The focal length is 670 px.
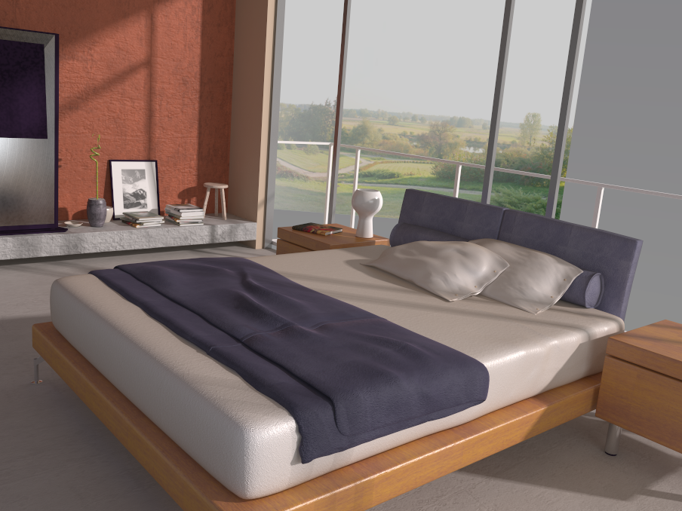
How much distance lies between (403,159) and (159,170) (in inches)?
687

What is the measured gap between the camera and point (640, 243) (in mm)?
3385

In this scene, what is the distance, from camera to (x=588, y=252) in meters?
3.55

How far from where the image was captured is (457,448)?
8.12ft

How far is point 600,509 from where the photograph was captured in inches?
104

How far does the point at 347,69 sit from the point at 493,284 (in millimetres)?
20274

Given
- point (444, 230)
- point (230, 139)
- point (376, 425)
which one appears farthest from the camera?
point (230, 139)

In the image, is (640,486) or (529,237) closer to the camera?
(640,486)

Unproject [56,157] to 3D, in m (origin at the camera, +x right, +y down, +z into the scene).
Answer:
(-2.31, -0.80, 5.47)

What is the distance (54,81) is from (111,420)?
12.2ft

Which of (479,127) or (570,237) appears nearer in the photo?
(570,237)

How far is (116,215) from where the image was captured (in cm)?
625

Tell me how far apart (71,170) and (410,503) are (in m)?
4.66

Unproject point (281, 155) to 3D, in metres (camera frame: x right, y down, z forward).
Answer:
(-2.09, -3.48, 23.34)

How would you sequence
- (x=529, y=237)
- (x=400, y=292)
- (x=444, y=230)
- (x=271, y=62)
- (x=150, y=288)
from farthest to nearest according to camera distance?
(x=271, y=62) > (x=444, y=230) > (x=529, y=237) > (x=400, y=292) > (x=150, y=288)

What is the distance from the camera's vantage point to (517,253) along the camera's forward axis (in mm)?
3625

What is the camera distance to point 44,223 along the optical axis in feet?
18.0

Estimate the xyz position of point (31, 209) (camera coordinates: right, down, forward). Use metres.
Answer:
(-2.48, -0.37, 5.40)

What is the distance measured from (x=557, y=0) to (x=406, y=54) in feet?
17.4

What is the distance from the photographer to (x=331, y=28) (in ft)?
73.5

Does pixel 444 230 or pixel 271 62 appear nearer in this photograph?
pixel 444 230

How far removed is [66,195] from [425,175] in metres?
18.4

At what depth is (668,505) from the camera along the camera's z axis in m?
2.71
